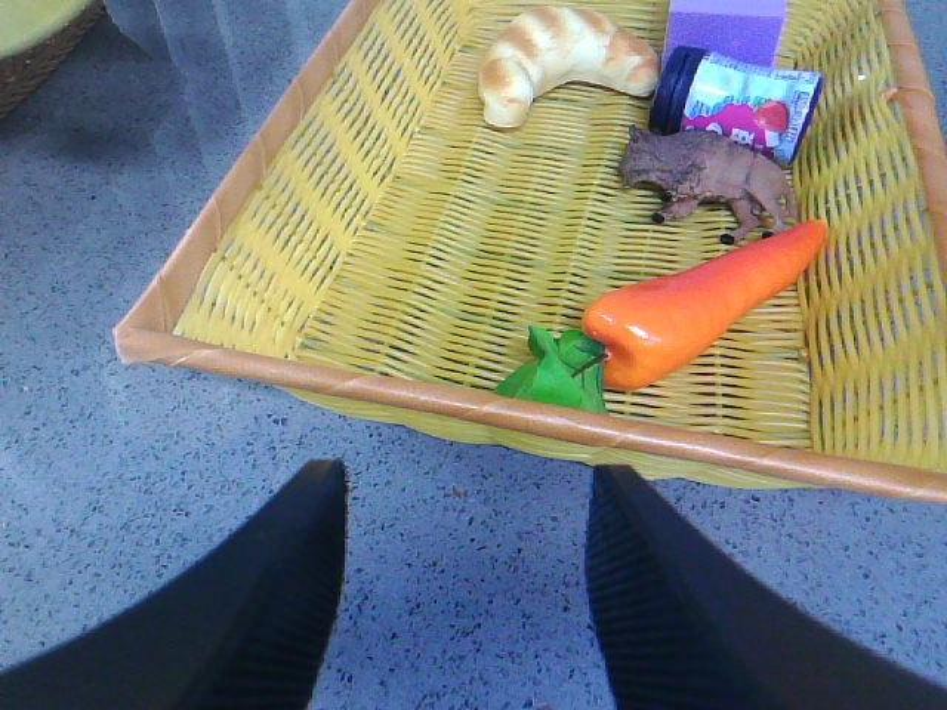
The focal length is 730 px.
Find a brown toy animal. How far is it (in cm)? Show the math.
Pixel: (699, 166)
Edges: (623, 158), (797, 211)
Apparent span = sqrt((797 - 623)^2 + (211 - 158)^2) = 182 px
True span ≈ 9.0 cm
Distance = focal length * true span / apparent span = 730 * 9.0 / 182 = 36.1 cm
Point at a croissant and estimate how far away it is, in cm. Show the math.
Pixel: (551, 48)
Edges: (479, 78), (642, 39)
Apparent span = sqrt((642 - 479)^2 + (78 - 39)^2) = 168 px
True span ≈ 10.2 cm
Distance = focal length * true span / apparent span = 730 * 10.2 / 168 = 44.3 cm
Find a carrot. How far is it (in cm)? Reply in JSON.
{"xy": [653, 324], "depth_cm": 28.7}
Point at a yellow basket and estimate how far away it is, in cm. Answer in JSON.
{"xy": [370, 265], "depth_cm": 35.5}
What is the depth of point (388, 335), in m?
0.33
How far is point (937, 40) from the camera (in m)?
0.49
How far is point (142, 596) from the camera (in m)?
0.27
